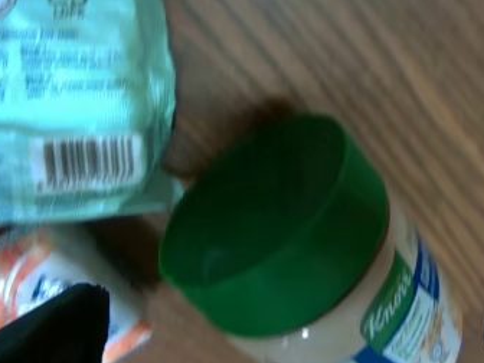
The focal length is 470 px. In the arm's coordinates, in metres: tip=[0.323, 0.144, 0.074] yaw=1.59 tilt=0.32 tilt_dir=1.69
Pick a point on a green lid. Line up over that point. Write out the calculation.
Green lid: at (277, 229)
Going straight down, the gripper lands at: (269, 244)
Gap right in the picture ≈ 0.003 m
Gap up in the picture ≈ 0.002 m
Picture right, in the arm's axes = (cos(yaw), sin(yaw)) = (cos(1.59), sin(1.59)) = (-0.019, 1.000)
Picture up, in the arm's axes = (-sin(yaw), cos(yaw)) = (-1.000, -0.019)
Move = gap right × picture right + gap up × picture up = 0.003 × (-0.019, 1.000) + 0.002 × (-1.000, -0.019) = (-0.002, 0.003) m
New position = tip + move = (0.323, 0.144) + (-0.002, 0.003) = (0.321, 0.147) m
Length of the move = √((-0.002)² + 0.003²) = 0.004 m
Already lined up (within 0.02 m)? 0.004 < 0.02, so yes
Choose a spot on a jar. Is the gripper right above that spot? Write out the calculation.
Jar: at (296, 257)
Going straight down, the gripper lands at: (269, 244)
Gap right in the picture ≈ 0.005 m
Gap up in the picture ≈ -0.001 m
Picture right, in the arm's axes = (cos(yaw), sin(yaw)) = (cos(1.59), sin(1.59)) = (-0.019, 1.000)
Picture up, in the arm's axes = (-sin(yaw), cos(yaw)) = (-1.000, -0.019)
Move = gap right × picture right + gap up × picture up = 0.005 × (-0.019, 1.000) + (-0.001) × (-1.000, -0.019) = (0.001, 0.005) m
New position = tip + move = (0.323, 0.144) + (0.001, 0.005) = (0.324, 0.149) m
Length of the move = √(0.001² + 0.005²) = 0.005 m
Lined up (within 0.02 m)? 0.005 < 0.02, so yes
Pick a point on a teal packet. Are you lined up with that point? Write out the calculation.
Teal packet: at (10, 74)
Going straight down, the gripper lands at: (269, 244)
Gap right in the picture ≈ -0.057 m
Gap up in the picture ≈ 0.038 m
Picture right, in the arm's axes = (cos(yaw), sin(yaw)) = (cos(1.59), sin(1.59)) = (-0.019, 1.000)
Picture up, in the arm's axes = (-sin(yaw), cos(yaw)) = (-1.000, -0.019)
Move = gap right × picture right + gap up × picture up = -0.057 × (-0.019, 1.000) + 0.038 × (-1.000, -0.019) = (-0.037, -0.058) m
New position = tip + move = (0.323, 0.144) + (-0.037, -0.058) = (0.286, 0.086) m
Length of the move = √((-0.037)² + (-0.058)²) = 0.069 m
Lined up (within 0.02 m)? 0.069 ≥ 0.02, so no
